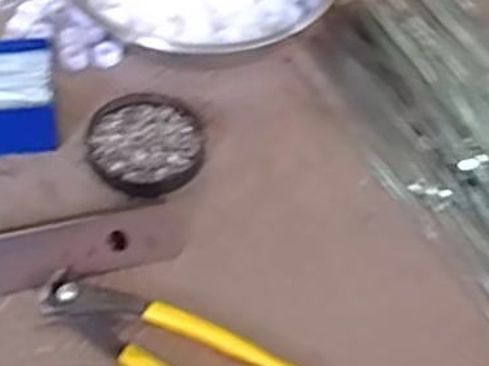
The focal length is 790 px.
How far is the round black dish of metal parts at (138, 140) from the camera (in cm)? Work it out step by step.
Edge pixels: (84, 146), (206, 146)
Real size ≈ 8.9 cm
Size in the image = 206 - 84 = 122 px
Distance from the camera = focal length · real size / size in the image = 790 · 8.9 / 122 = 57.6 cm
